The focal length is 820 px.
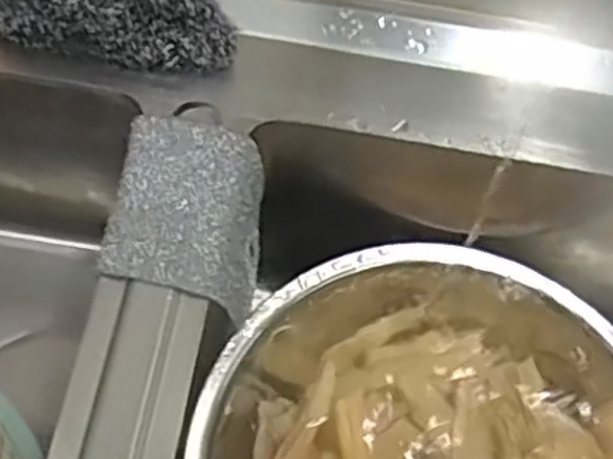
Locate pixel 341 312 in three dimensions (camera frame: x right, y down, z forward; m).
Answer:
(0.022, 0.052, 0.513)

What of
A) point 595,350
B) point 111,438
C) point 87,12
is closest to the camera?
point 111,438

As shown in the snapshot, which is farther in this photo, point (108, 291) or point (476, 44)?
point (476, 44)

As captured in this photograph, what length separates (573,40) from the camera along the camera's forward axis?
0.434m

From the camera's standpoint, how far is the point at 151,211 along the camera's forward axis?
0.375 m

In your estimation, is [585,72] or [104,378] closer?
[104,378]

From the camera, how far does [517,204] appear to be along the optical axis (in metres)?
0.500

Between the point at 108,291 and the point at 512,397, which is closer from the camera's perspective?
the point at 108,291

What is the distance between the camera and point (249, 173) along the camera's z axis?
0.402 metres

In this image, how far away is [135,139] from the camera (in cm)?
39.6

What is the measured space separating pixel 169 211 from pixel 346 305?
17.2cm

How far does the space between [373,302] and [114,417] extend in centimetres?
21.2

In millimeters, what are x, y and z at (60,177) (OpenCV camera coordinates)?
(-156, -33, 516)

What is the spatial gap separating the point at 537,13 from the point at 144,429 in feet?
0.926

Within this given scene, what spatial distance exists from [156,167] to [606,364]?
0.288 meters

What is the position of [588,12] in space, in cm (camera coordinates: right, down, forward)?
(14.3, -11.0, 42.1)

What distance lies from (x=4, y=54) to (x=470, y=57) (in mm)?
244

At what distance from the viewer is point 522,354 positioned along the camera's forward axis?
1.699ft

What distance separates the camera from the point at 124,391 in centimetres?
34.5

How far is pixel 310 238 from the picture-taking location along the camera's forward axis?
514 mm

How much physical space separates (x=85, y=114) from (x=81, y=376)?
15.1cm

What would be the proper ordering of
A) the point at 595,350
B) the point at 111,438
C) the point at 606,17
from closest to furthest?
the point at 111,438
the point at 606,17
the point at 595,350

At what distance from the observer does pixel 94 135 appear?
45.0cm
